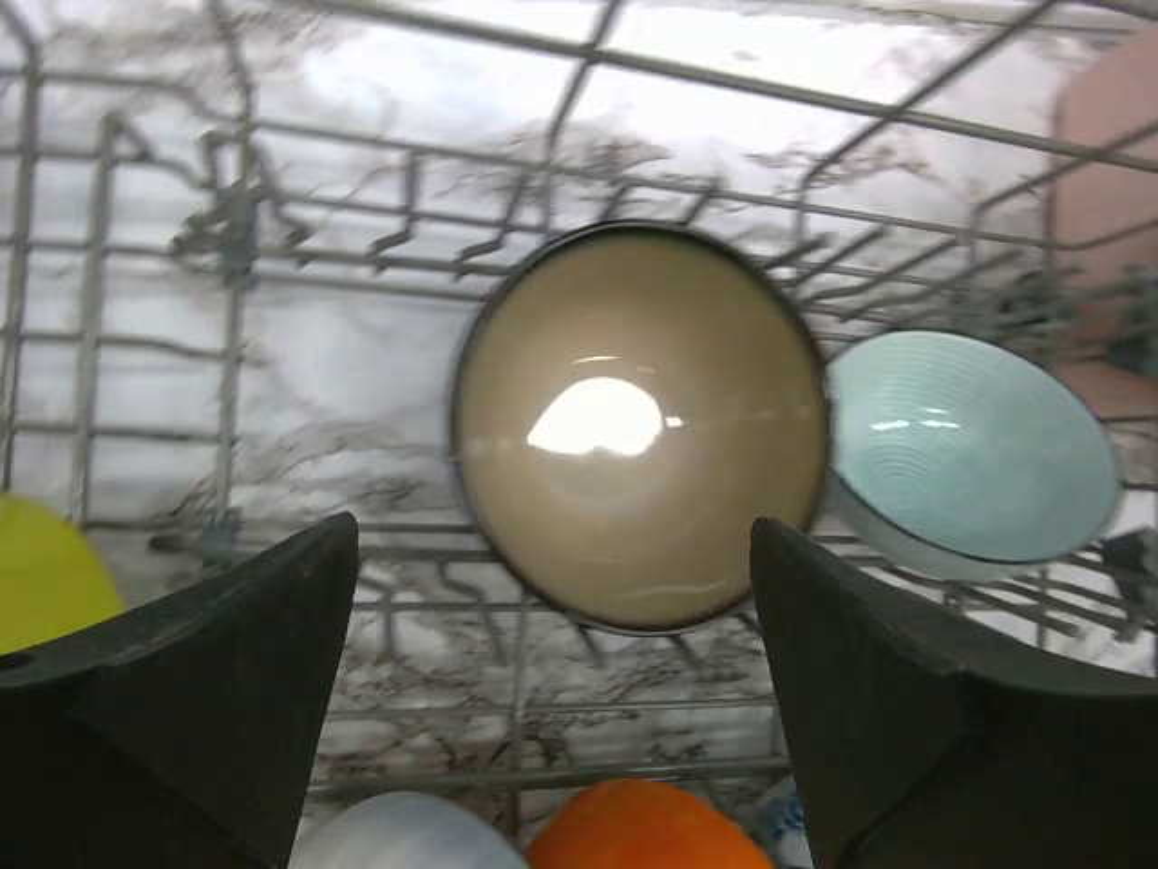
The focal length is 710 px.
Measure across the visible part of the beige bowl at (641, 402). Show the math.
True size ~ 12.0 cm
Edges: (512, 574), (762, 276)
Size in pixels = sqrt((762 - 512)**2 + (574 - 276)**2) = 389 px
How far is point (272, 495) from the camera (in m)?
0.28
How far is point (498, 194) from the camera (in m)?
0.31
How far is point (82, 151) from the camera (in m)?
0.27
